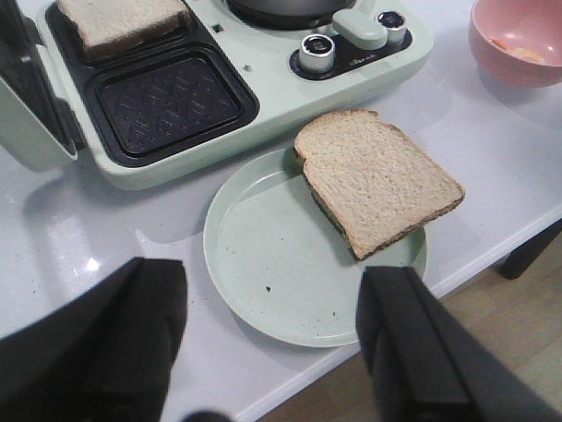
Depth check: which is nearer the camera, the spot at pixel (103, 283) or the spot at pixel (503, 73)?
1. the spot at pixel (103, 283)
2. the spot at pixel (503, 73)
-> 1
Depth check: which is nearer the camera, the spot at pixel (312, 243) or the spot at pixel (424, 307)?
1. the spot at pixel (312, 243)
2. the spot at pixel (424, 307)
-> 2
In this picture, how far from the camera is the spot at pixel (499, 196)?
1. 7.8in
2. 78.9in
3. 36.5in
4. 16.9in
-> 4
Tell me the distance from the camera to the spot at pixel (221, 56).
1. 8.4in
2. 4.1in
3. 34.5in
4. 17.0in
-> 4
Say whether the spot at pixel (82, 2) is located less than 10in from the camera that shot this.
1. No
2. Yes
-> 1
